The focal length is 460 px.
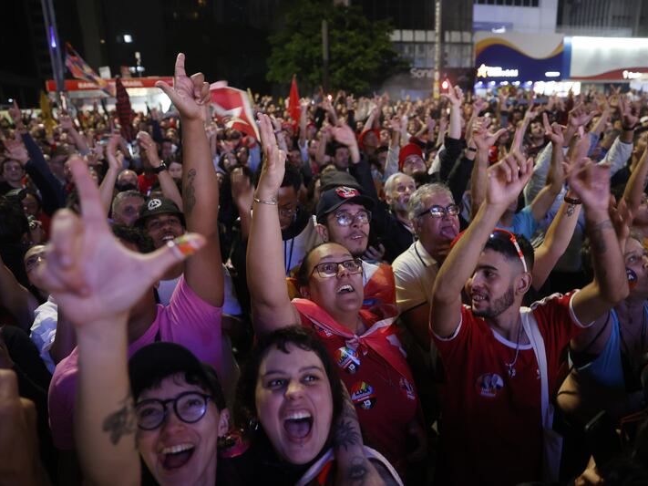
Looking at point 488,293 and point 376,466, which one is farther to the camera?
point 488,293

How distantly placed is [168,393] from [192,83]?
4.73 ft

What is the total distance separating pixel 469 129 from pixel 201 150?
415cm

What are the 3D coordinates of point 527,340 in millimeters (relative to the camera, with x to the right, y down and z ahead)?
(940, 451, 2088)

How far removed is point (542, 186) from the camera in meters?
4.89

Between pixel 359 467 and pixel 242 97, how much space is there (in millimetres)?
6949

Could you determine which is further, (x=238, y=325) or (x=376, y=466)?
(x=238, y=325)

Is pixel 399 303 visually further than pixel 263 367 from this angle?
Yes

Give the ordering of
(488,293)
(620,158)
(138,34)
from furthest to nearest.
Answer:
(138,34) → (620,158) → (488,293)

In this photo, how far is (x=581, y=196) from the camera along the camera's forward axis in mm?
1980

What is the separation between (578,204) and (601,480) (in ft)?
5.07

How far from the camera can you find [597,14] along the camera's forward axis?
44714 millimetres

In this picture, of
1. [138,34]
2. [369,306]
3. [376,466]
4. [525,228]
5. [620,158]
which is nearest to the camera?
[376,466]

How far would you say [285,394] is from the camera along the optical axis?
162 cm

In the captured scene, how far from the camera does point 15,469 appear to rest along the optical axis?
1.09 m

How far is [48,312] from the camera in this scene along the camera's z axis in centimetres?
245

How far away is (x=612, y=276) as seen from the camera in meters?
1.92

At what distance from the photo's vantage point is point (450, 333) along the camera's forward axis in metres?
2.01

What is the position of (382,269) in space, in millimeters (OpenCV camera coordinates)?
(371, 168, 2887)

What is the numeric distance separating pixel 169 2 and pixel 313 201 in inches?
1768

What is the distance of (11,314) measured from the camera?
8.93 ft

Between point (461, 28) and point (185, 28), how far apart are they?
81.4ft

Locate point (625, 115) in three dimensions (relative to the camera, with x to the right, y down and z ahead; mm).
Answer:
(3629, -1534, 5404)
